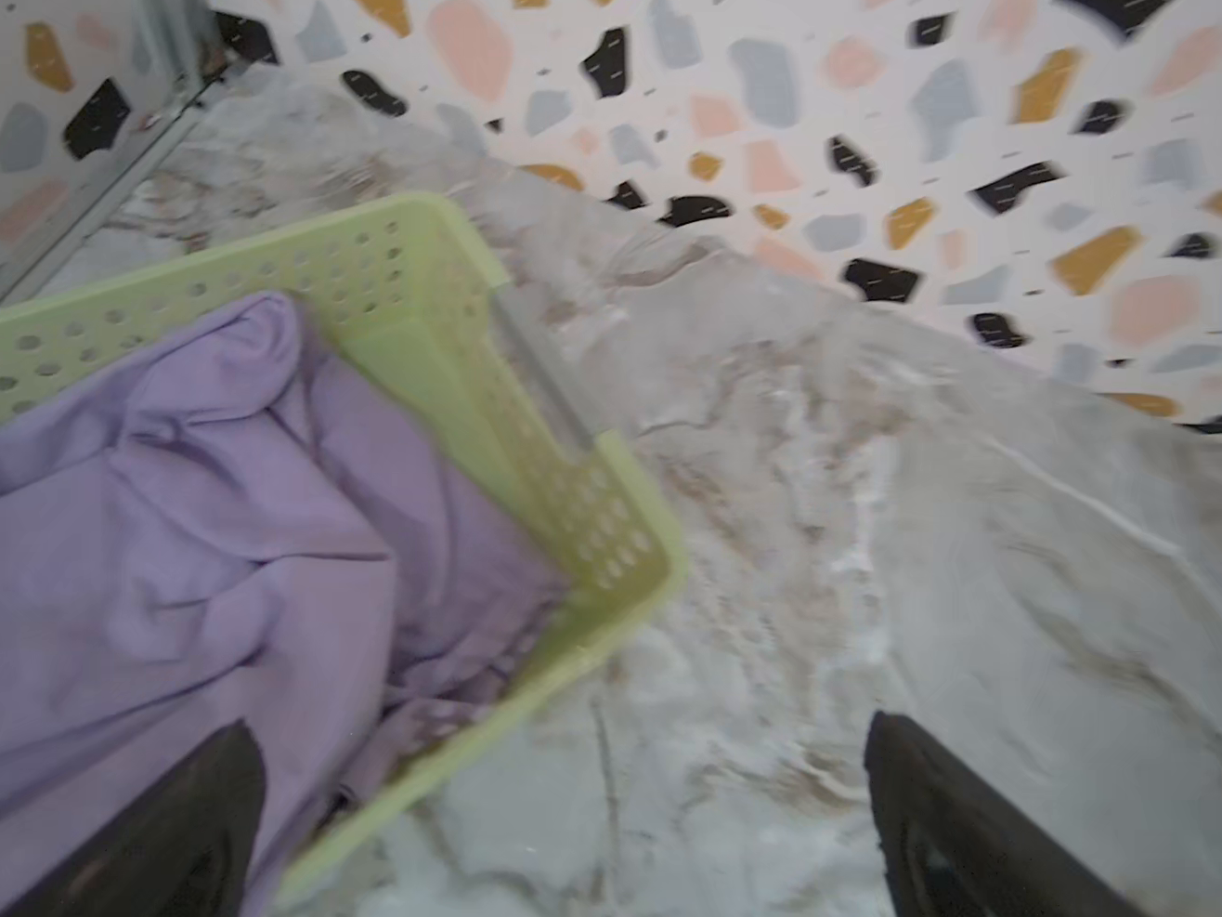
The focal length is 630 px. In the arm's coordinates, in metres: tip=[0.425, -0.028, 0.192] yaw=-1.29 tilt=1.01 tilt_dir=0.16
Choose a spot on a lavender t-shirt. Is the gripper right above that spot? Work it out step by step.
Lavender t-shirt: pixel (71, 572)
Spot straight below the gripper: (471, 790)
Error right in the image ≈ -0.158 m
Error up in the image ≈ 0.067 m
Image right, in the arm's axes = (cos(yaw), sin(yaw)) = (cos(-1.29), sin(-1.29)) = (0.277, -0.961)
Image up, in the arm's axes = (-sin(yaw), cos(yaw)) = (0.961, 0.277)
Move = error right × image right + error up × image up = -0.158 × (0.277, -0.961) + 0.067 × (0.961, 0.277) = (0.021, 0.170) m
New position = tip + move = (0.425, -0.028) + (0.021, 0.170) = (0.446, 0.142) m
Distance to move = √(0.021² + 0.170²) = 0.171 m
Lined up (within 0.02 m)? 0.171 ≥ 0.02, so no
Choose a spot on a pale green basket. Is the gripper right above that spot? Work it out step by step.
Pale green basket: pixel (420, 272)
Spot straight below the gripper: (471, 790)
Error right in the image ≈ -0.045 m
Error up in the image ≈ 0.221 m
Image right, in the arm's axes = (cos(yaw), sin(yaw)) = (cos(-1.29), sin(-1.29)) = (0.277, -0.961)
Image up, in the arm's axes = (-sin(yaw), cos(yaw)) = (0.961, 0.277)
Move = error right × image right + error up × image up = -0.045 × (0.277, -0.961) + 0.221 × (0.961, 0.277) = (0.200, 0.104) m
New position = tip + move = (0.425, -0.028) + (0.200, 0.104) = (0.625, 0.076) m
Distance to move = √(0.200² + 0.104²) = 0.225 m
Lined up (within 0.02 m)? 0.225 ≥ 0.02, so no
